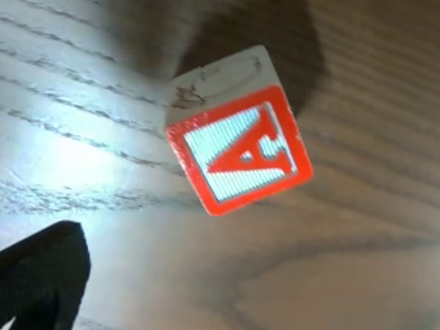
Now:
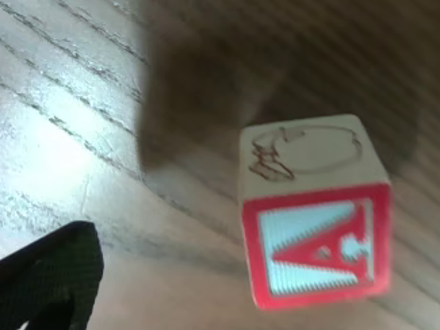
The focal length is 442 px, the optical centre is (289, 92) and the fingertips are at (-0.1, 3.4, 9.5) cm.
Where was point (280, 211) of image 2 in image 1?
[199, 130]
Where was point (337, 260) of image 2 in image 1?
[261, 160]
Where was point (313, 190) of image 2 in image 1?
[219, 106]
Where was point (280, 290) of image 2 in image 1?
[224, 196]
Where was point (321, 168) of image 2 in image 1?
[227, 89]
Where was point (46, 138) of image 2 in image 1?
[11, 130]
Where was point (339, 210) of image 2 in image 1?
[248, 118]
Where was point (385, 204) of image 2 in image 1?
[283, 103]
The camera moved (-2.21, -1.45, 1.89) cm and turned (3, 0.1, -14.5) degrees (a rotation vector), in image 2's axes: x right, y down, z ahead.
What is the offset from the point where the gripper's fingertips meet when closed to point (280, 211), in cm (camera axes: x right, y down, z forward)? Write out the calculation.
Match in image 1: (199, 130)
Lens distortion: small
Without the rotation = (199, 130) rotated by (-3, -0.1, 14.5) degrees = (188, 129)
Disparity in x = 188 - 280 = -92 px
Pixels from centre = 188 - 289 = -101 px
Depth = (focal length * move right - pixels from centre * move ahead) / disparity = (442 * (-2.21) - (-101) * 1.89) / (-92) = (-976.82 - (-190.89)) / (-92) = -785.93 / (-92) = 8.5 cm
Right of the camera = (x - centre x) * depth / focal length = (280 - 289) * 8.5 / 442 = -0.2 cm
Down from the camera = (y - centre y) * depth / focal length = (211 - 92) * 8.5 / 442 = 2.3 cm
Offset = (right, down, depth) - fingertips = (-0.2, 2.3, 8.5) - (-0.1, 3.4, 9.5) = (-0.1, -1.1, -1.0) cm
Would closing now pinch that exact spot? maybe
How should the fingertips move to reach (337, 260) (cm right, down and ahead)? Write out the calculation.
Match in image 1: (261, 160)
Lens distortion: small
Without the rotation = (261, 160) rotated by (-3, -0.1, 14.5) degrees = (241, 174)
Disparity in x = 241 - 337 = -96 px
Pixels from centre = 241 - 289 = -48 px
Depth = (focal length * move right - pixels from centre * move ahead) / disparity = (442 * (-2.21) - (-48) * 1.89) / (-96) = (-976.82 - (-90.72)) / (-96) = -886.1 / (-96) = 9.2 cm
Right of the camera = (x - centre x) * depth / focal length = (337 - 289) * 9.2 / 442 = 1.0 cm
Down from the camera = (y - centre y) * depth / focal length = (260 - 92) * 9.2 / 442 = 3.5 cm
Offset = (right, down, depth) - fingertips = (1.0, 3.5, 9.2) - (-0.1, 3.4, 9.5) = (1.1, 0.1, -0.3) cm
Would closing now pinch that exact spot? yes
